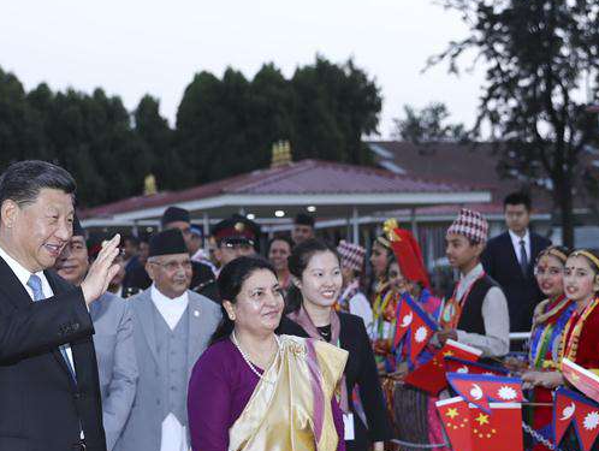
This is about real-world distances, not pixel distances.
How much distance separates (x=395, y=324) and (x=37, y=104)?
127 ft

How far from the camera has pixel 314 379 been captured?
4049 millimetres

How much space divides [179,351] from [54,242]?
259 cm

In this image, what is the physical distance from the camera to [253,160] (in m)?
44.6

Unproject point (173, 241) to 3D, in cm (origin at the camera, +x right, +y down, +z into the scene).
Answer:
(-72, 9, 594)

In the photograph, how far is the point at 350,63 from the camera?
4737 centimetres

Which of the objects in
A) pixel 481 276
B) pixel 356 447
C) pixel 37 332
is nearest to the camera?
pixel 37 332

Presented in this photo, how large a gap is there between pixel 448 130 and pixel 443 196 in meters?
54.2

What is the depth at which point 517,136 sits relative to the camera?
2653cm

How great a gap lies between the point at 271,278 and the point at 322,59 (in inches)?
1706

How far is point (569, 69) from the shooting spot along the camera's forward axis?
997 inches

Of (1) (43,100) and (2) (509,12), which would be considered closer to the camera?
(2) (509,12)

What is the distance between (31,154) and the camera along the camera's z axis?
1664 inches

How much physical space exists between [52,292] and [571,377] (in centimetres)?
263

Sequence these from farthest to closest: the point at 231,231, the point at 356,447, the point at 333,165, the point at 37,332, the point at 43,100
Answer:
the point at 43,100
the point at 333,165
the point at 231,231
the point at 356,447
the point at 37,332

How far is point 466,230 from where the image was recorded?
6.35 m

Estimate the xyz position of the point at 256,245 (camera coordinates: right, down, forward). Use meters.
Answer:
(-0.37, 0.18, 9.13)

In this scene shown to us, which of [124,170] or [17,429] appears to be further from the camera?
[124,170]

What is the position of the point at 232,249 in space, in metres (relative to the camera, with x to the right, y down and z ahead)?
(-0.51, 0.19, 8.05)

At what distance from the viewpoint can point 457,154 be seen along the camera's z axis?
51617 mm

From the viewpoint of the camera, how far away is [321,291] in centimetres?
484

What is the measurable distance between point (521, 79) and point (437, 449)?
66.9 feet
